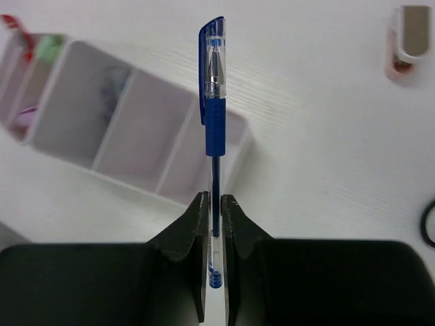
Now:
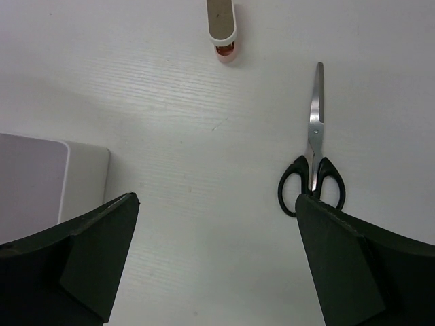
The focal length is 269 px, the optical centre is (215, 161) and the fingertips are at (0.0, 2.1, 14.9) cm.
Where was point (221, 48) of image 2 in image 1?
[401, 64]
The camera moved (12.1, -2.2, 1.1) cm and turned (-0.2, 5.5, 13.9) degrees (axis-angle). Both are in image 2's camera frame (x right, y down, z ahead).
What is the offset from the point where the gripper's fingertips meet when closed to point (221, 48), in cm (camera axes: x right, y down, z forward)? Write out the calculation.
In image 1: (401, 64)
Lens distortion: small
Without the rotation = (401, 64) rotated by (0.2, -5.5, -13.9) degrees = (339, 32)
Disparity in x = 339 - 221 = 118 px
Pixels from centre = 339 - 215 = 124 px
Depth = (focal length × move right - pixels from centre × move ahead) / disparity = (269 × 12.1 - 124 × 1.1) / 118 = (3254.9 - 136.4) / 118 = 3118.5 / 118 = 26.4 cm
Right of the camera = (x - centre x) × depth / focal length = (221 - 215) × 26.4 / 269 = 0.6 cm
Down from the camera = (y - centre y) × depth / focal length = (48 - 161) × 26.4 / 269 = -11.1 cm
From the fingertips = (right, down, depth) - fingertips = (0.6, -11.1, 26.4) - (0.0, 2.1, 14.9) = (0.6, -13.2, 11.5) cm
Between the fingers? no
